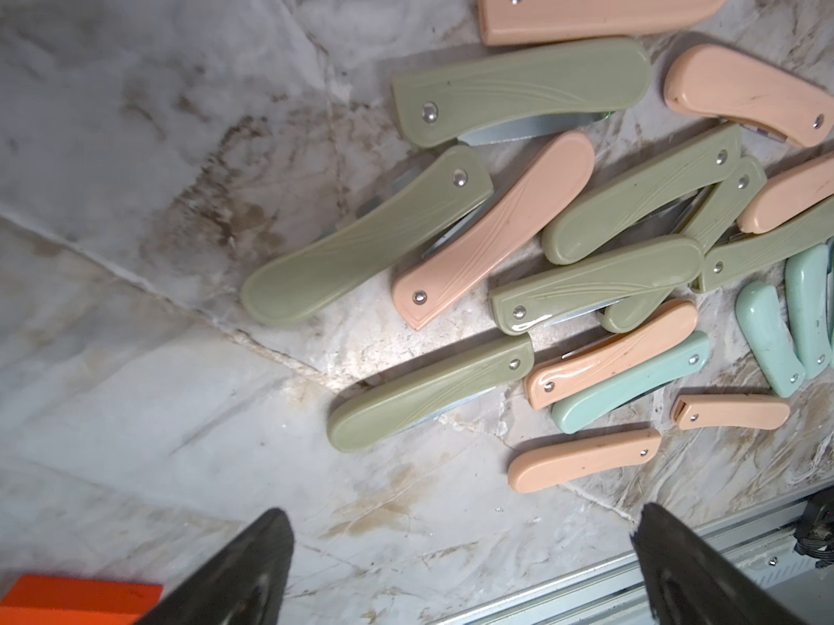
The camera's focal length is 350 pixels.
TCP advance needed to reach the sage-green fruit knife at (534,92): 8 cm
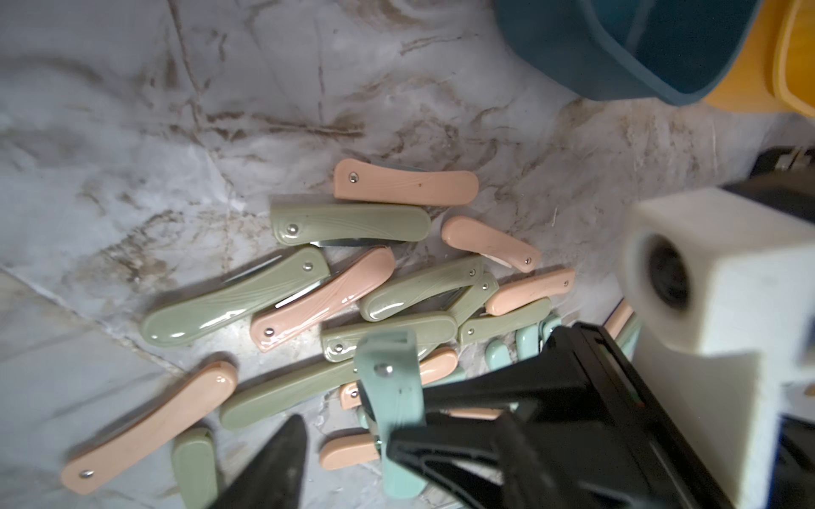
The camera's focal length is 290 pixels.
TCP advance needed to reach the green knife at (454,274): 12 cm
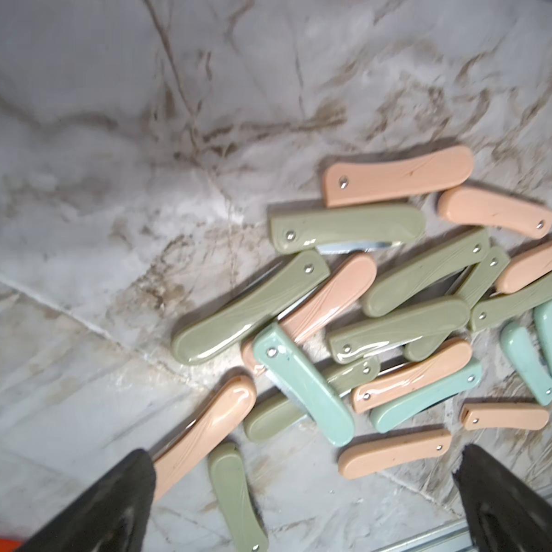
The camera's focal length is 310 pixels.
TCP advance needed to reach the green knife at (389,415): 10 cm
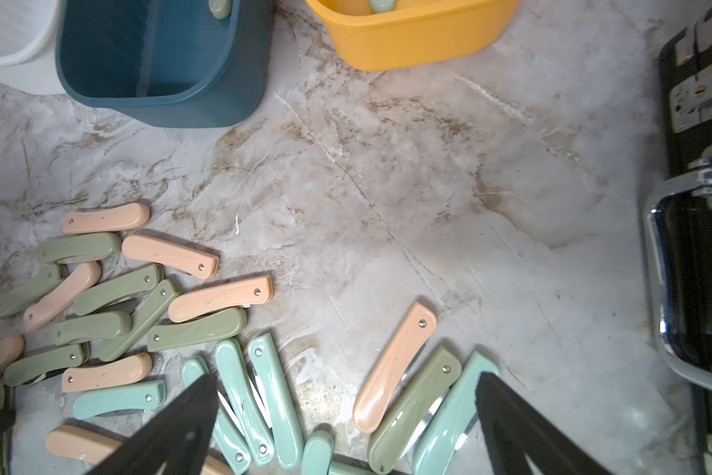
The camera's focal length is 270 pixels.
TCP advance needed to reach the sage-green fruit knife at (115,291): 14 cm
